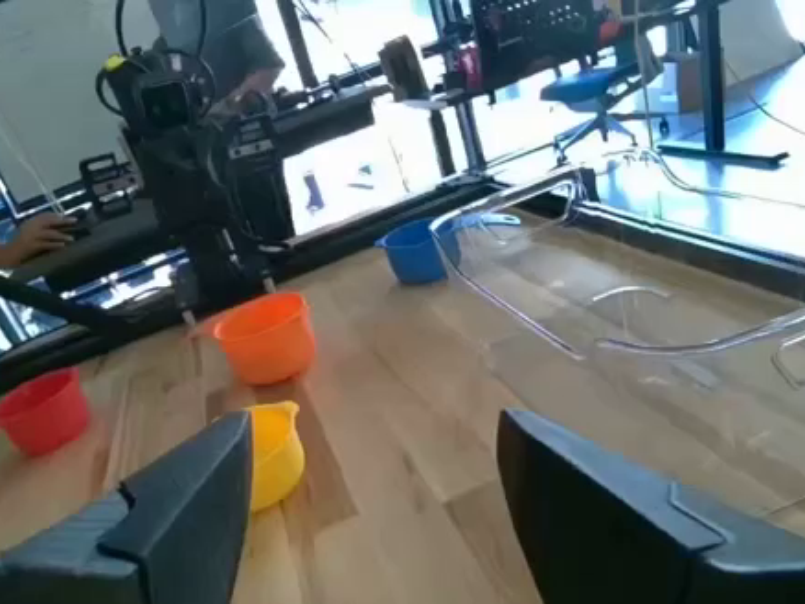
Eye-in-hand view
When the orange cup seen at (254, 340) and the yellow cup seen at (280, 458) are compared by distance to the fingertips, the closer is the yellow cup.
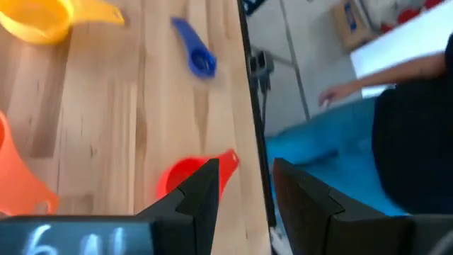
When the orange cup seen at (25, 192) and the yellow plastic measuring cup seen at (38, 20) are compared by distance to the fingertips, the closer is the orange cup.
